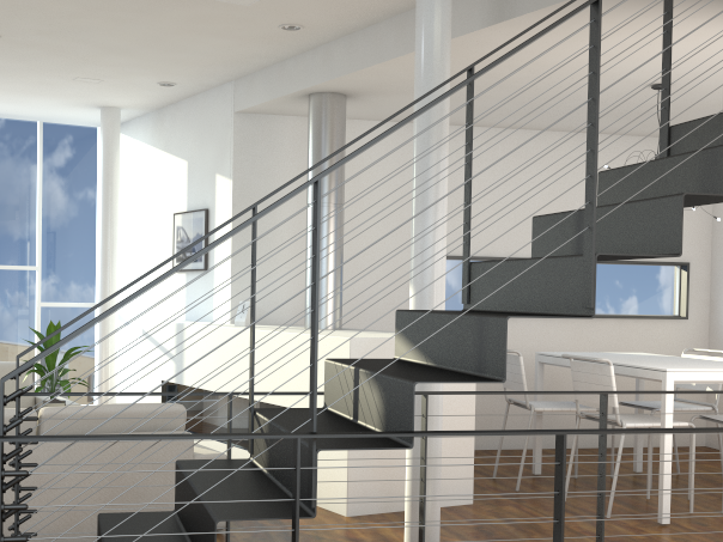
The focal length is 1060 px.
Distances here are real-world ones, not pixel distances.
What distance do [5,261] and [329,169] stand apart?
21.3 feet

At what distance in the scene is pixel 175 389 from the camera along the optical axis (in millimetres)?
6790

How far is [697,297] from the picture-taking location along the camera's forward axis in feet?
25.4

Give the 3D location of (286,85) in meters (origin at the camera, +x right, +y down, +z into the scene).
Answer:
(-0.44, -1.07, 6.21)

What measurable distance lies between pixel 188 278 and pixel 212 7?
105 inches

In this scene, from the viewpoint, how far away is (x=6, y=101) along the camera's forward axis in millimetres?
7665

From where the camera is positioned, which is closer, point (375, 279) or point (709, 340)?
point (375, 279)

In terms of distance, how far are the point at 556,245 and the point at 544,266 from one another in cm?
50

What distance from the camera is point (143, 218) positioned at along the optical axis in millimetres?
8176

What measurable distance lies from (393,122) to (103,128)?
7.36 ft

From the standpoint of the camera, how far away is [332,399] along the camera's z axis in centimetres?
342

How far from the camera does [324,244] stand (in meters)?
6.09

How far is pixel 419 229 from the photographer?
4.36m

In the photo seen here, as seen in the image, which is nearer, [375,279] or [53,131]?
[375,279]

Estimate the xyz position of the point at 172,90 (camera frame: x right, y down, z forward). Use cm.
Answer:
(-128, -122, 719)

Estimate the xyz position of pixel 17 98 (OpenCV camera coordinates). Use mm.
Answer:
(-2463, -1232, 7561)

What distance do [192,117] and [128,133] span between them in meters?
1.29

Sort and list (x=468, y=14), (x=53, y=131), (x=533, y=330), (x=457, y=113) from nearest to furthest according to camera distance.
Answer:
(x=468, y=14), (x=457, y=113), (x=533, y=330), (x=53, y=131)

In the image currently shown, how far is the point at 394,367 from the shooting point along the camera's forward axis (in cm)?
313

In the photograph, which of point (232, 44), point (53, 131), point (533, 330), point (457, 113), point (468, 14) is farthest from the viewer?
point (53, 131)

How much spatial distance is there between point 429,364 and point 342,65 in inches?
110

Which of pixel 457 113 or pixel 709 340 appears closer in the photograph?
pixel 457 113

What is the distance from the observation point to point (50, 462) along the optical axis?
414 centimetres
